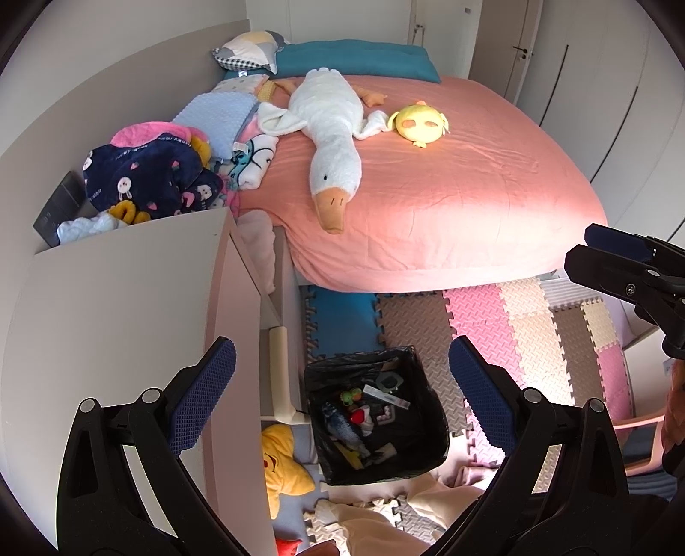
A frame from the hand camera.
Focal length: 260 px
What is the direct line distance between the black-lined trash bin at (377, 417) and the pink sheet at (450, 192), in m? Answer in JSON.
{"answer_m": 0.740}
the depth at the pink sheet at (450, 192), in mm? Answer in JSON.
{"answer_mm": 724}
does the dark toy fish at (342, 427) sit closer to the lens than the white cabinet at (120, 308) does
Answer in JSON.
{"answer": false}
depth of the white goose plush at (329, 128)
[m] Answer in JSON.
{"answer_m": 0.712}
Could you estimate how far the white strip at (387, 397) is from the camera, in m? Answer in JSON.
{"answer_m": 0.793}
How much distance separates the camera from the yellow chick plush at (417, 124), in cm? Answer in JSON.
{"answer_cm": 79.9}
